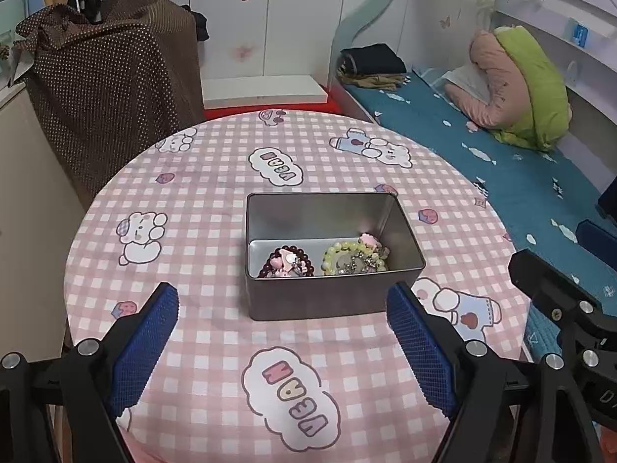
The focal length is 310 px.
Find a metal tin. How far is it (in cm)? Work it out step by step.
Pixel: (306, 220)
Opposite edges: (333, 193), (335, 316)
Size in the image = √((335 − 333)² + (316 − 193)²) = 123 px
Actual size ≈ 11.6 cm
Distance from the camera = focal length × actual size ÷ size in the image = 310 × 11.6 ÷ 123 = 29.2 cm
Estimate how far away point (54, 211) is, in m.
0.838
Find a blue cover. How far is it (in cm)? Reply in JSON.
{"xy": [540, 193], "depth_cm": 91.4}
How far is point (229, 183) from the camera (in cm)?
39.9
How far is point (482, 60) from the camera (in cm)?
122.3
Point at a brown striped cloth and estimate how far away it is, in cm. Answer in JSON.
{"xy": [114, 86], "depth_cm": 75.5}
